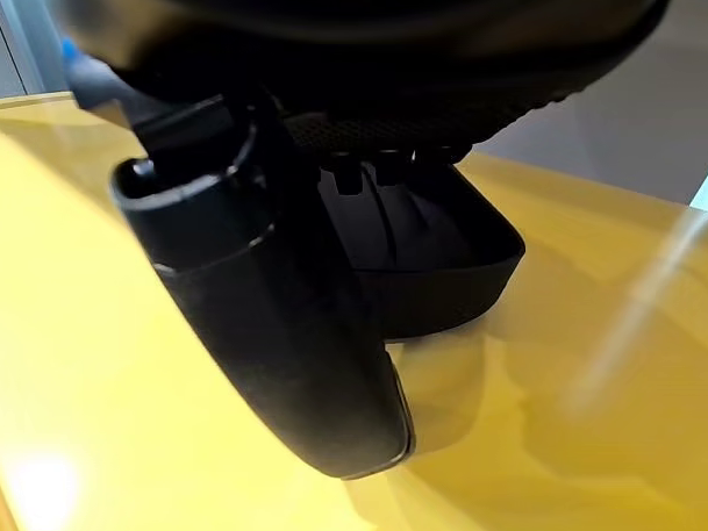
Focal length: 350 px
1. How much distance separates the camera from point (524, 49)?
Around 50 millimeters.
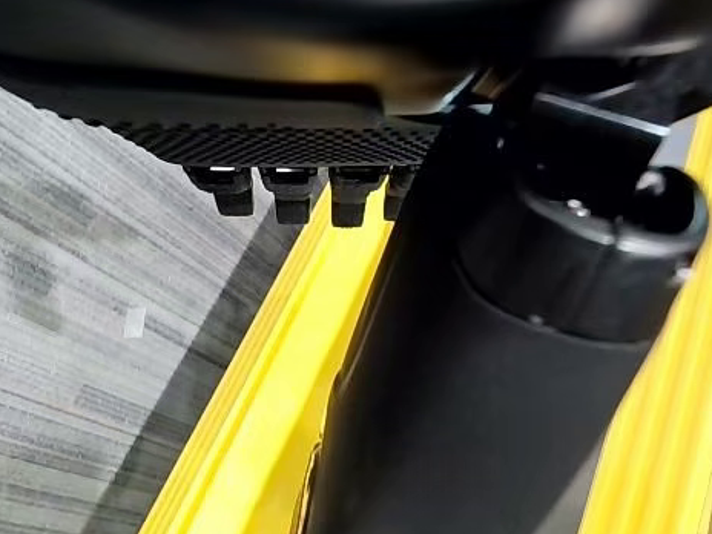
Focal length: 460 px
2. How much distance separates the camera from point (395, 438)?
Around 82 millimeters.
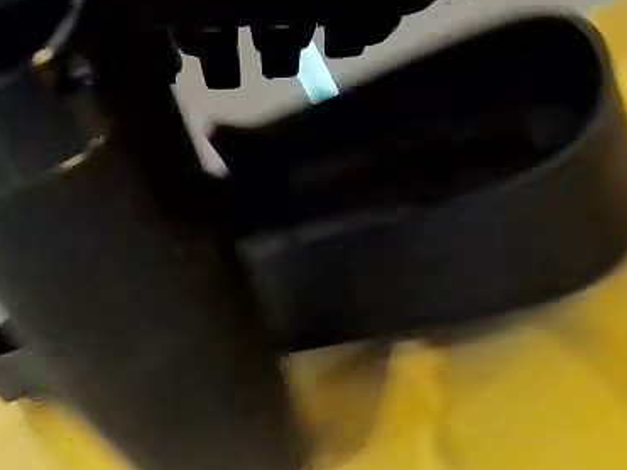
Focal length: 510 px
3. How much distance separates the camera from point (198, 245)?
Around 72 millimeters.
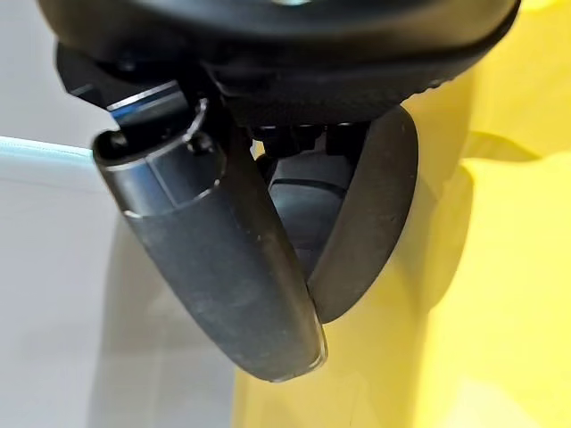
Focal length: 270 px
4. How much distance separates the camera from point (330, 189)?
Around 102 millimeters.
